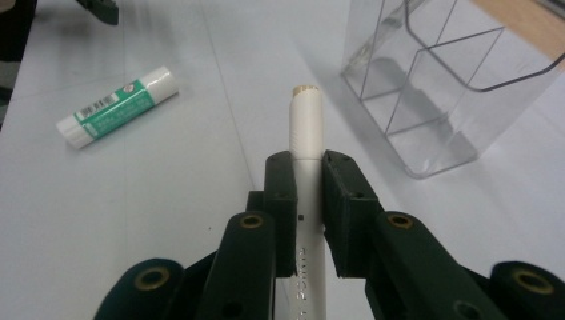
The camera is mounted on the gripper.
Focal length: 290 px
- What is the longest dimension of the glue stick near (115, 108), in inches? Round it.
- 4 in
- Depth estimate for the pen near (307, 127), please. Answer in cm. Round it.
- 9 cm
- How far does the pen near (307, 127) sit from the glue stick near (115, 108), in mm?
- 200 mm
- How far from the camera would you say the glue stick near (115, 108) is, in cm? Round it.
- 23 cm
